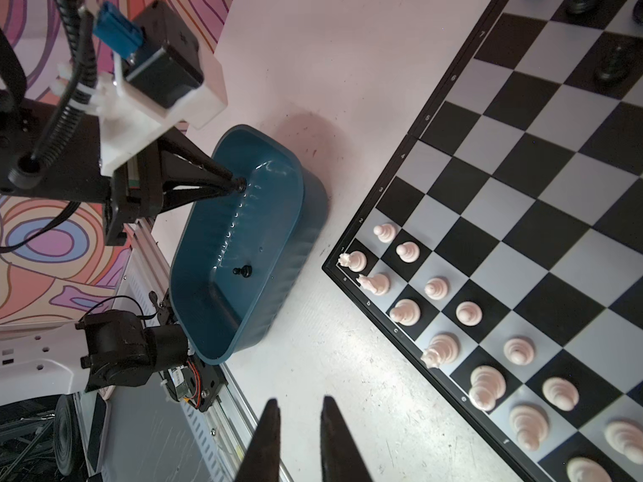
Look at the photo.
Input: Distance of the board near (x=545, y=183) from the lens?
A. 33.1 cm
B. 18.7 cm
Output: B
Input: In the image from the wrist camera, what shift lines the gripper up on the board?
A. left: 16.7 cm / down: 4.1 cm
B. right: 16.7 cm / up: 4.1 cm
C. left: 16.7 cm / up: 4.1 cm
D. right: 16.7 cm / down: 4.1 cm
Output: B
